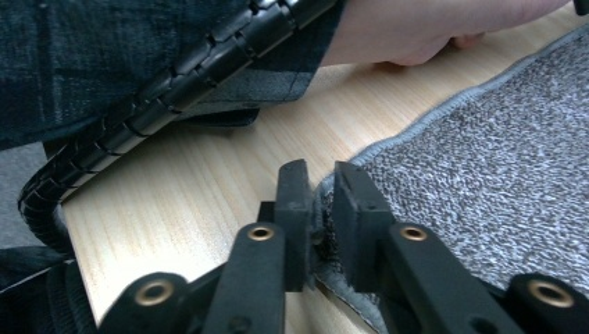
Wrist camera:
From this vantage point, how far off is the spot at pixel (396, 39)? No need to be exact. Don't use digits. one hundred twenty-one millimetres
Find the distance between the spot at pixel (67, 216) and the camera. No need to be exact. Don't use digits. one hundred nine millimetres
The spot at pixel (473, 195) to the spot at pixel (221, 106), how far? No need to be exact. Don't use digits. one hundred three millimetres
From this vantage point, how far off is the spot at pixel (288, 150)? No need to be exact. Don't use digits. one hundred twenty-seven millimetres
From this vantage point, how far off is the spot at pixel (318, 118)? No need to be exact. Don't use digits. one hundred thirty-six millimetres
How far does the spot at pixel (489, 81) lie from the point of view of this shot? No need to be exact. Don't use digits. one hundred fifty-three millimetres
